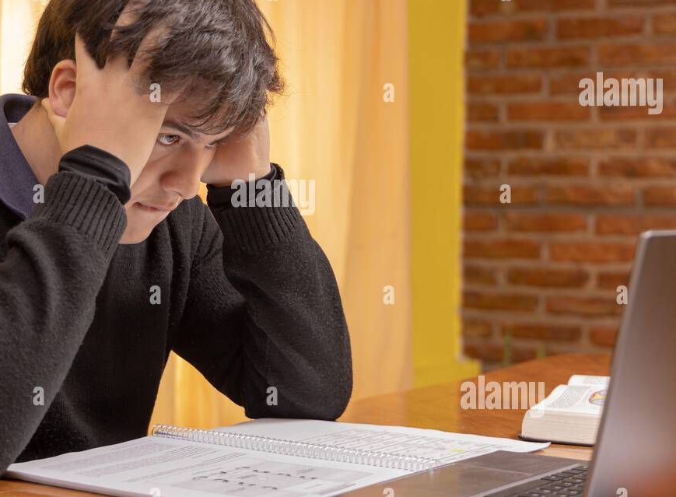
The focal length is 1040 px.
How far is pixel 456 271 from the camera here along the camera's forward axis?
303 cm

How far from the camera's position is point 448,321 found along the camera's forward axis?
304cm

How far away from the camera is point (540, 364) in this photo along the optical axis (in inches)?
64.2

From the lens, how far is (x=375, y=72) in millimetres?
2709

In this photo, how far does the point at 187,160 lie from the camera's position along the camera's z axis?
1.08 m

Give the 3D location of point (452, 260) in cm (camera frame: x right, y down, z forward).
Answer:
(33, 4, 303)

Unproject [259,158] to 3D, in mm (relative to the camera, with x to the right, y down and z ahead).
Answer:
(-95, -109, 1254)

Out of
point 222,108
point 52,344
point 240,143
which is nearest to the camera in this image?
point 52,344

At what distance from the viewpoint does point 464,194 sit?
3020 millimetres

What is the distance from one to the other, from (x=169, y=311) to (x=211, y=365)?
95 mm

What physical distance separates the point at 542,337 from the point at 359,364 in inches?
22.9

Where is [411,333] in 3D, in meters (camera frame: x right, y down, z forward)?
(0.19, 0.23, 2.79)

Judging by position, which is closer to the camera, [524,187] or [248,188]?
[248,188]

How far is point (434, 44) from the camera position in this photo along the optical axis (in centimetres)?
299

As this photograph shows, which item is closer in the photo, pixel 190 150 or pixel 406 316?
pixel 190 150

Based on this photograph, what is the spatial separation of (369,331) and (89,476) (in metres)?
1.86

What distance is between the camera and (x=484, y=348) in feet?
9.89

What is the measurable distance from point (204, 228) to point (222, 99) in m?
0.37

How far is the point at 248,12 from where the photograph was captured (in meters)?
1.13

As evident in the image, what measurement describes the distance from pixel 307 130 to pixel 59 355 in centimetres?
164

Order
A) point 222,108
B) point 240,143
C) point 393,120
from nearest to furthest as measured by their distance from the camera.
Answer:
point 222,108 < point 240,143 < point 393,120

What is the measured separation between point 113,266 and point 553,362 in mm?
758

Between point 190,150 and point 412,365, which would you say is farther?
point 412,365
